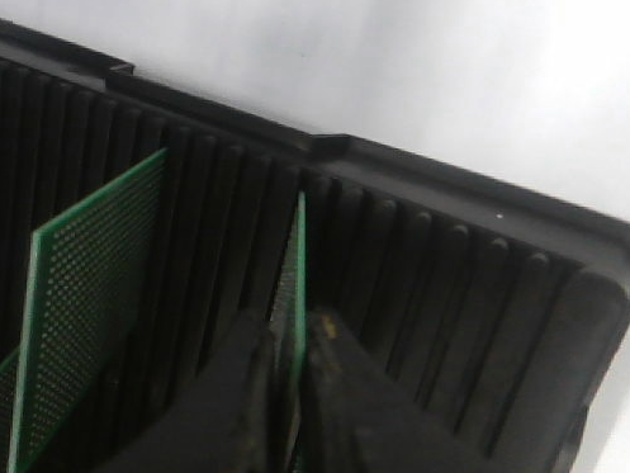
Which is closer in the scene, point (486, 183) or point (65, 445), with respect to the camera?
point (486, 183)

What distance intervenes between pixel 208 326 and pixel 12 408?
0.200ft

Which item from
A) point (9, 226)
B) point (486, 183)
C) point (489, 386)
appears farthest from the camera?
point (9, 226)

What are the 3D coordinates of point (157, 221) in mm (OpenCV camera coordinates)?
(-47, -5, 186)

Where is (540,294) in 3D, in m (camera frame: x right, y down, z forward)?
(0.052, 0.013, 0.148)

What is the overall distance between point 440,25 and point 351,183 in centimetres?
5.7

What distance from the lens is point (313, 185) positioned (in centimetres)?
16.5

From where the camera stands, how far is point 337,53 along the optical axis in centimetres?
19.4

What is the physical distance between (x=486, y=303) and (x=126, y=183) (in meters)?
0.093

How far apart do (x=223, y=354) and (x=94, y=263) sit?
6.4 cm

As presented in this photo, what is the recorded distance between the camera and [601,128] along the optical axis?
0.559ft

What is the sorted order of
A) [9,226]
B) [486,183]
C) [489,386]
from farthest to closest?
[9,226] > [486,183] > [489,386]

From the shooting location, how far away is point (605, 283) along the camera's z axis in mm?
142

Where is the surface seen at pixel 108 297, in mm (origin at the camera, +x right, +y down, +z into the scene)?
(-54, 16, 162)

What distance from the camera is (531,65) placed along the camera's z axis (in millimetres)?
174

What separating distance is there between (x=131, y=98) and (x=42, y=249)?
0.301 feet

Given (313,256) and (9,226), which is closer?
(313,256)

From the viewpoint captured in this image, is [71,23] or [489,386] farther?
[71,23]

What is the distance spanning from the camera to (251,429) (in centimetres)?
7.5

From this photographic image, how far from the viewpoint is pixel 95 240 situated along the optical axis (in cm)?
14.2

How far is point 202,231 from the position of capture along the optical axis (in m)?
0.181

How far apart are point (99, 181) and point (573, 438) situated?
151 mm

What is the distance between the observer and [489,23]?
177 mm
